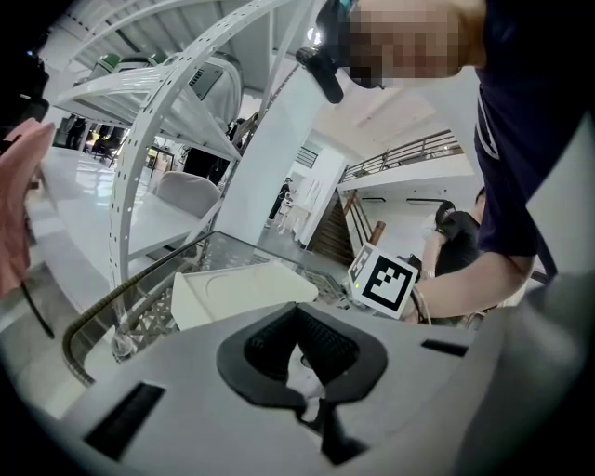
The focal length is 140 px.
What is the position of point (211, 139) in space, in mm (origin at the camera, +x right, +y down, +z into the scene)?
(-358, -405, 467)

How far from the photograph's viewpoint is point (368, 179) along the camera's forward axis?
4.218m

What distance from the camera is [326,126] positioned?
4876mm

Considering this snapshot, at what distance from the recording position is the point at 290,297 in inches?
9.96

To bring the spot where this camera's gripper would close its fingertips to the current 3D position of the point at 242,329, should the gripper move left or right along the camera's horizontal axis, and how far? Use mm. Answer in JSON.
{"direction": "left", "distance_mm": 39}

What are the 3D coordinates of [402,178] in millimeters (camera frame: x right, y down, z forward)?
(2576, -1437, 2841)

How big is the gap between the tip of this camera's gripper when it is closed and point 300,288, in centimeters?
19.8

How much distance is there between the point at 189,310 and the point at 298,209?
311.3 centimetres

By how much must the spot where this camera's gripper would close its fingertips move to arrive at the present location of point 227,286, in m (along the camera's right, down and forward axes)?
(-0.114, 0.023, 0.085)

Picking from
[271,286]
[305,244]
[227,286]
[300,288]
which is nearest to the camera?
[227,286]

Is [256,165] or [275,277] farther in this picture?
[256,165]

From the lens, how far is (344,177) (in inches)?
241.17

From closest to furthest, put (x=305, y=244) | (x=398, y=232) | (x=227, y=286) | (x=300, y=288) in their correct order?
(x=227, y=286) < (x=300, y=288) < (x=305, y=244) < (x=398, y=232)

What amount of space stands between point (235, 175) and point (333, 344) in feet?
2.183

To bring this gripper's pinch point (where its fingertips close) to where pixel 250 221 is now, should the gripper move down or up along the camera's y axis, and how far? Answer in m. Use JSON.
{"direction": "up", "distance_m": 0.120}

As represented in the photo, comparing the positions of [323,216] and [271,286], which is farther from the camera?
[323,216]

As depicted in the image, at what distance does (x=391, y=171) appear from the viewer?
3253 millimetres

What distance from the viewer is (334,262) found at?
304.0cm

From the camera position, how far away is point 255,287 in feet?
0.755

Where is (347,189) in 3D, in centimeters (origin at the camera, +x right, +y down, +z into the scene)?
(203.9, -192.8, 539.1)

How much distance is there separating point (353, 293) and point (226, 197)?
24.55 inches

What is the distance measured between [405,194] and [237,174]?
14.974 ft

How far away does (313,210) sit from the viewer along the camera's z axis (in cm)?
300.8

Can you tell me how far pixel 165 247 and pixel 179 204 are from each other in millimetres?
406

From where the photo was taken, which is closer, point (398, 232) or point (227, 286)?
point (227, 286)

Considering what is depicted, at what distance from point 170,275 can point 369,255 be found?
367 millimetres

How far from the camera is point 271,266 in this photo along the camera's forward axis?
33.5 centimetres
